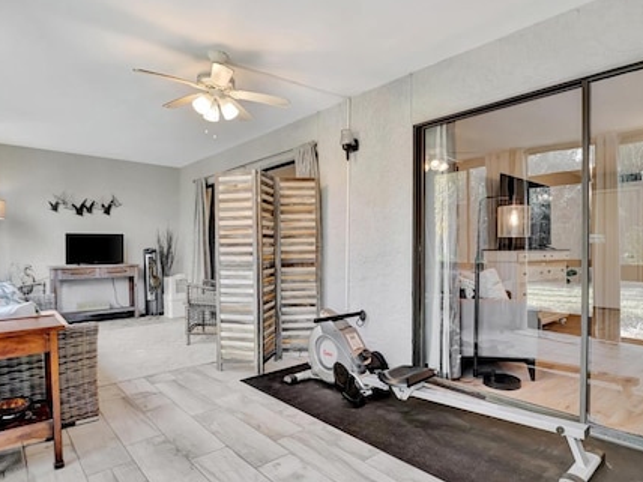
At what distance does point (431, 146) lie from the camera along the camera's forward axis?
135 inches

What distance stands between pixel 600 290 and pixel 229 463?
3.32 m

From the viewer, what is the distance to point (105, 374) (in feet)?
12.7

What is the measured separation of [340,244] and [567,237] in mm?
2245

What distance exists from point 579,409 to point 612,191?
2232 mm

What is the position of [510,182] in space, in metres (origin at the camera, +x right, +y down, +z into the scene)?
(1.75, -0.54, 3.37)

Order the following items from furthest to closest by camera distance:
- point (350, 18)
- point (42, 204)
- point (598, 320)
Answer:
1. point (42, 204)
2. point (598, 320)
3. point (350, 18)

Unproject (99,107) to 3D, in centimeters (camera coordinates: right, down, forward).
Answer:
(-243, -149, 469)

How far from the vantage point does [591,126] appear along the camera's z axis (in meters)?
2.37

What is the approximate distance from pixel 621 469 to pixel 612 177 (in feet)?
8.87

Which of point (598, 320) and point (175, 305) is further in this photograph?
point (175, 305)

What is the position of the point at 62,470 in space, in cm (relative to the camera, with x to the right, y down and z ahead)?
(-137, 124, 222)

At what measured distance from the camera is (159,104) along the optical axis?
14.9 ft

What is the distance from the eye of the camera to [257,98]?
3.25 m

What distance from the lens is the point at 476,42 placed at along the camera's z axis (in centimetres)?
286

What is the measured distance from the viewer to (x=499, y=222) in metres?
3.33

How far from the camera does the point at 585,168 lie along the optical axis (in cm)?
241

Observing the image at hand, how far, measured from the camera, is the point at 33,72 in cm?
382

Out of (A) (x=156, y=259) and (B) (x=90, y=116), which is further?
(A) (x=156, y=259)

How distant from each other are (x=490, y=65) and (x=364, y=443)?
2823 mm

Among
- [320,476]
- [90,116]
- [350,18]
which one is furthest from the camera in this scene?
[90,116]

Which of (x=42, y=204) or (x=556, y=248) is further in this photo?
(x=42, y=204)

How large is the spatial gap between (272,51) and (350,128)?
120 cm
